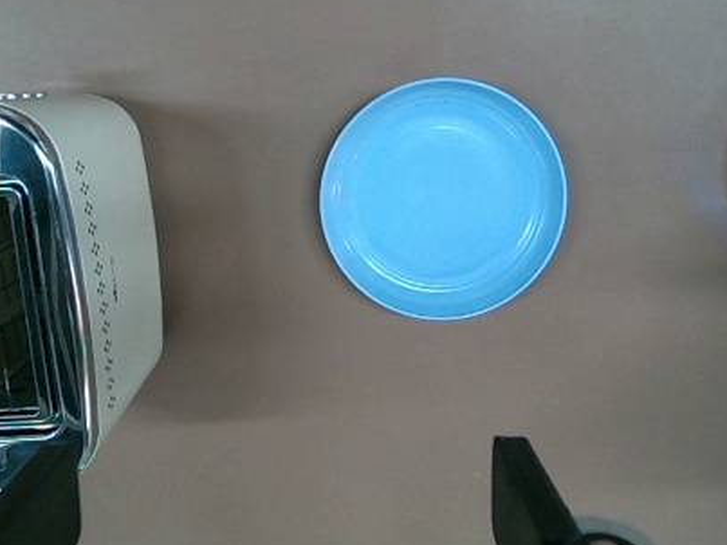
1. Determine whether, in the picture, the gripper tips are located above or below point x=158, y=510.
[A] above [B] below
A
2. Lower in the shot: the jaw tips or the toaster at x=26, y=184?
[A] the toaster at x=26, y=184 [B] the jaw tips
B
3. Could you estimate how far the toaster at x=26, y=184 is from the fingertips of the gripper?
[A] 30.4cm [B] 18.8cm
A
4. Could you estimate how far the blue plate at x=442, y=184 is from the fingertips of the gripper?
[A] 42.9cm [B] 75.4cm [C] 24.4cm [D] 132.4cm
A
